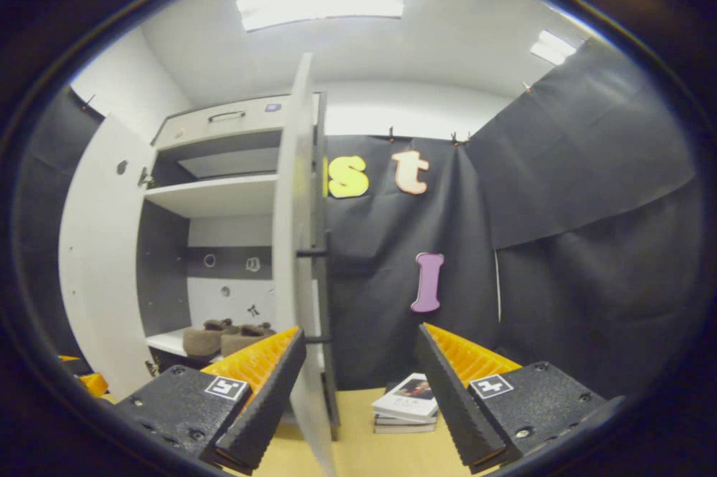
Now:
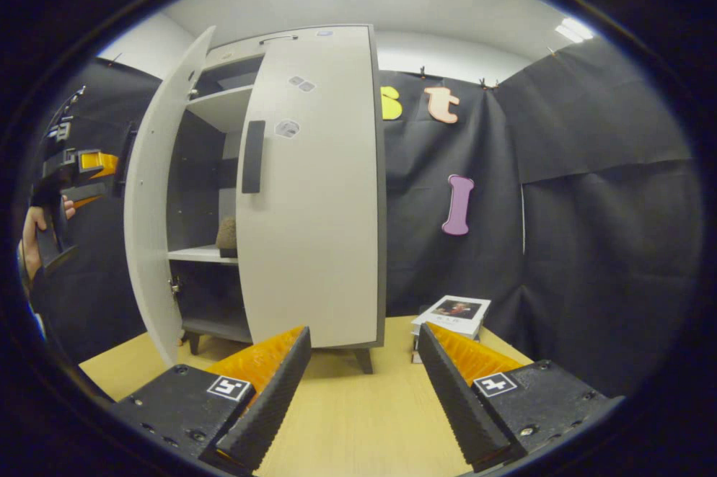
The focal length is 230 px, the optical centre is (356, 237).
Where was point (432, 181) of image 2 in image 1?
[400, 260]
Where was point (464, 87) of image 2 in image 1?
[435, 146]
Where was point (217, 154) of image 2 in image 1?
[181, 242]
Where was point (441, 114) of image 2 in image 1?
[409, 184]
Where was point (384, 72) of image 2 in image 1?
[350, 137]
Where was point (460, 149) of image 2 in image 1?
[430, 221]
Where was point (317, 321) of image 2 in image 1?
hidden
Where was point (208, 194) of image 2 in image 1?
[176, 284]
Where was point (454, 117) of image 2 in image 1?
[423, 185]
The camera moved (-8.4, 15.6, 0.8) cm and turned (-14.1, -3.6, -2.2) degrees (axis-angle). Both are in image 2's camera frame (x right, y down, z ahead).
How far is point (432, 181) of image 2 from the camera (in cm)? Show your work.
In image 1: (400, 260)
Lens distortion: too large to triangulate
Depth: about 91.4 cm
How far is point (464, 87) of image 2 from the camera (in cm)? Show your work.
In image 1: (435, 146)
Lens distortion: too large to triangulate
Depth: about 88.0 cm
